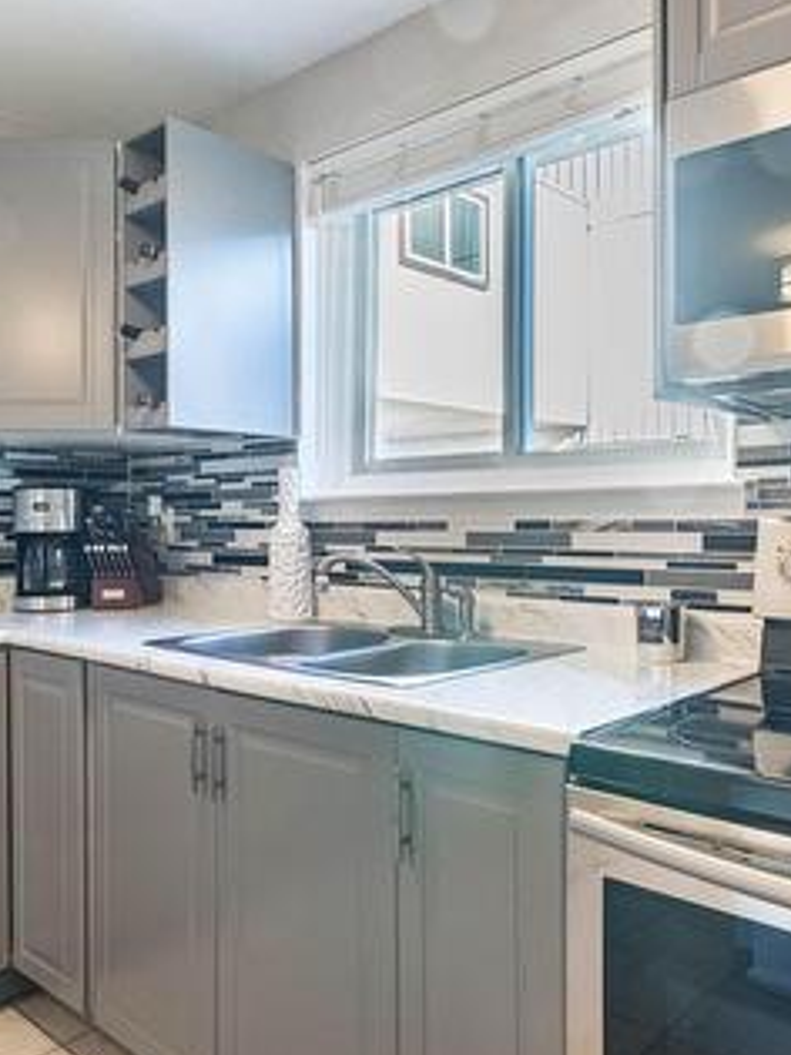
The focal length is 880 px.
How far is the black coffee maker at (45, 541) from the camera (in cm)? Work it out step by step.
Opposite edges: (46, 486), (52, 611)
True size ≈ 35.8 cm
Size in pixels = √((52 − 46)² + (611 − 486)²) = 125 px
Distance = focal length × true size ÷ size in pixels = 880 × 35.8 ÷ 125 = 252.0 cm
